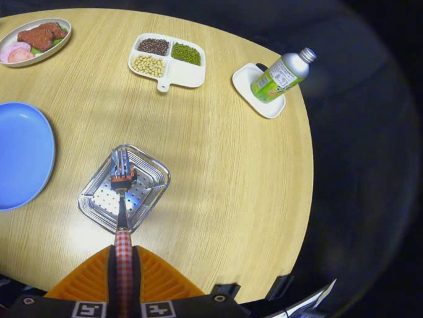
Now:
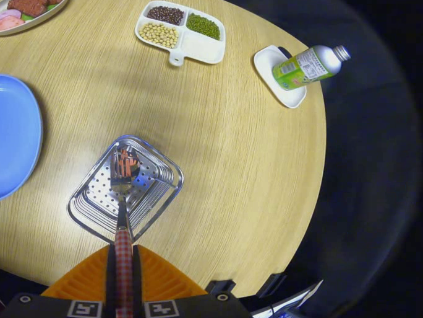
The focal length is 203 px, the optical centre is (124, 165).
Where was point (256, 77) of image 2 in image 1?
[235, 94]
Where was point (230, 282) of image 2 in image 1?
[235, 285]
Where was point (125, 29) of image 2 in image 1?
[120, 62]
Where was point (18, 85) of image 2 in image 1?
[33, 111]
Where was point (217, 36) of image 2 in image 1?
[198, 62]
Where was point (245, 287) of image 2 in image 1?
[251, 290]
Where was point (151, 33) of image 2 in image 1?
[141, 65]
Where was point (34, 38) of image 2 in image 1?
[44, 71]
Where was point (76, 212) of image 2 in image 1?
[84, 219]
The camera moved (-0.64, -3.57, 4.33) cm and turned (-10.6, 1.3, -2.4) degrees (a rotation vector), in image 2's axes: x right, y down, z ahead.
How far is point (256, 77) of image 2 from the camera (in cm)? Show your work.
Same point in image 1: (235, 94)
Lens distortion: too large to triangulate
Depth by eye ≈ 26.6 cm
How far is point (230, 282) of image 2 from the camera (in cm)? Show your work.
Same point in image 1: (235, 285)
Lens distortion: too large to triangulate
Depth by eye ≈ 26.6 cm
